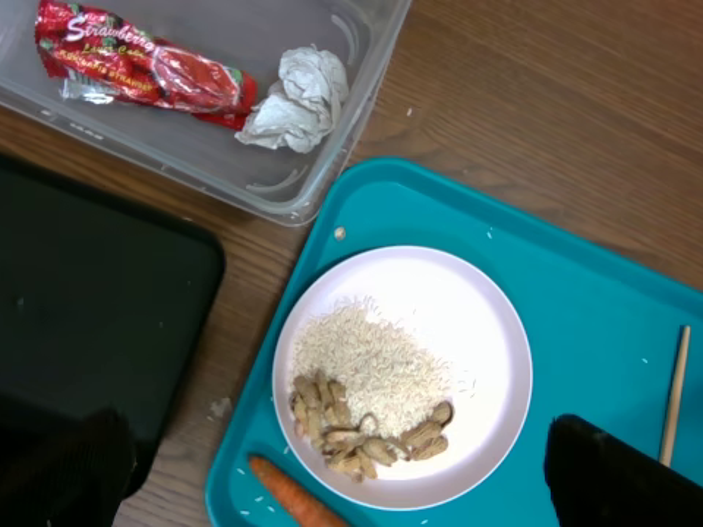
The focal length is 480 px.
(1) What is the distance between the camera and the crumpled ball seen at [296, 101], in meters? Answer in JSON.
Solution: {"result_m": 0.303}
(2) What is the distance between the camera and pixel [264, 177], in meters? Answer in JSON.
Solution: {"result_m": 0.345}
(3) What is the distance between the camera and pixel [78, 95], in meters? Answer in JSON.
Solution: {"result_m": 0.326}
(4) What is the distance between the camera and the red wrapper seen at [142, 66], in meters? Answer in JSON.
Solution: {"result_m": 0.309}
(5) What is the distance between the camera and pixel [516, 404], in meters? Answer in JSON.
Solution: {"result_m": 0.349}
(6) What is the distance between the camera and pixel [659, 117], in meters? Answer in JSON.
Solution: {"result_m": 0.390}
